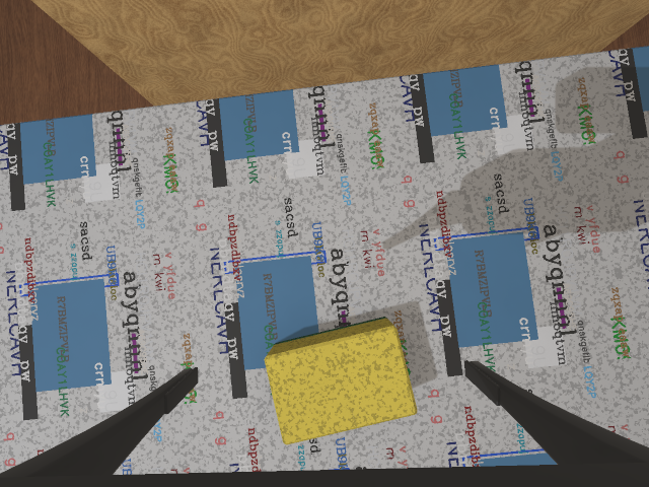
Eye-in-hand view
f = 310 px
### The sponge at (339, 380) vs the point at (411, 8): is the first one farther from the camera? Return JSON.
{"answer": false}

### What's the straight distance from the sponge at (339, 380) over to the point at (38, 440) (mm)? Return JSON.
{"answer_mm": 277}

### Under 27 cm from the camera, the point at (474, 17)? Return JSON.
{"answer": false}

